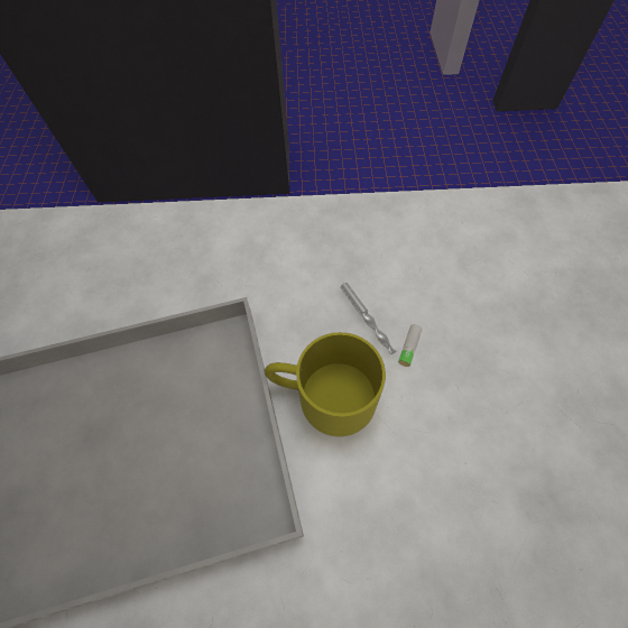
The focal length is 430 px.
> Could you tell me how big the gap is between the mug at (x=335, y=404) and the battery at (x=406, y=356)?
approximately 3.7cm
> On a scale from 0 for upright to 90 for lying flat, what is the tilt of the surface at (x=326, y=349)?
approximately 0 degrees
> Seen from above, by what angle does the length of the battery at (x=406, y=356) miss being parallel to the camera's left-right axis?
approximately 67 degrees
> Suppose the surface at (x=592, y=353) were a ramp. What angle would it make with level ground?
approximately 0 degrees
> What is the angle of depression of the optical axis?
approximately 61 degrees
